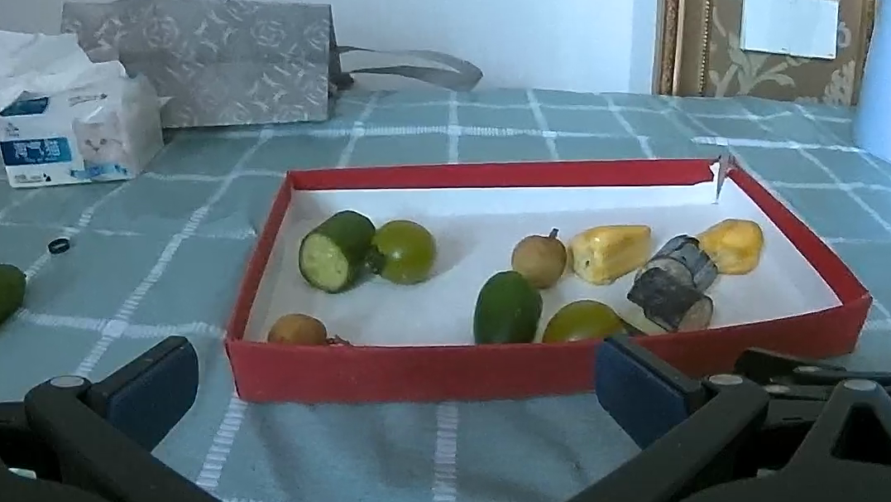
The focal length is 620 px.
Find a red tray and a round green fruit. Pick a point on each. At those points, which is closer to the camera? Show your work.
Red tray: at (535, 366), depth ~ 24.3 cm
Round green fruit: at (407, 251), depth ~ 32.2 cm
Depths: 24.3 < 32.2
Closer to the camera: red tray
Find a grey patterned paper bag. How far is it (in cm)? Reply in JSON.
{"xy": [205, 74], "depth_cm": 58.5}
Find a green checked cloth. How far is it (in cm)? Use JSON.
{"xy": [486, 129], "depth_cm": 59.0}
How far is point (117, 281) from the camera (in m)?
0.346
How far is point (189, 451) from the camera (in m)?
0.226
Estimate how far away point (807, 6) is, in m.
0.722
